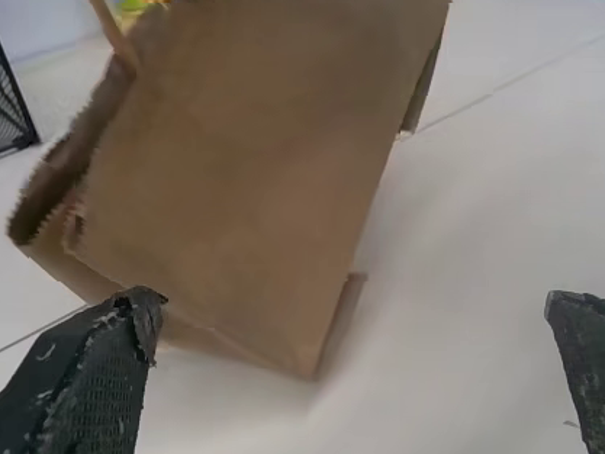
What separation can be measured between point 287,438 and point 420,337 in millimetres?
90

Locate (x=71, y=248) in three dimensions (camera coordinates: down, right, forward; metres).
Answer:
(0.006, -0.059, 0.146)

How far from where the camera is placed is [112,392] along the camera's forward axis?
0.263 feet

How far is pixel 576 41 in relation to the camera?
0.578 metres

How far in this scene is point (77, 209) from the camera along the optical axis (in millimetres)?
148

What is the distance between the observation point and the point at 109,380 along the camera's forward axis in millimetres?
79

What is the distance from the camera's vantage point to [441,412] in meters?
0.266

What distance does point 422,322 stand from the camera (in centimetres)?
31.0

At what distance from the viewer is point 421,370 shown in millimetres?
286

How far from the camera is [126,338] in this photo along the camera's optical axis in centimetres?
8.8

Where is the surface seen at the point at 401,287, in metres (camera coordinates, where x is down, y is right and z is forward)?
(0.035, 0.057, 0.330)

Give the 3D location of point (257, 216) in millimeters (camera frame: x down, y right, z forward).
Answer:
(-4, -16, 206)

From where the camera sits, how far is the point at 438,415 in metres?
0.265
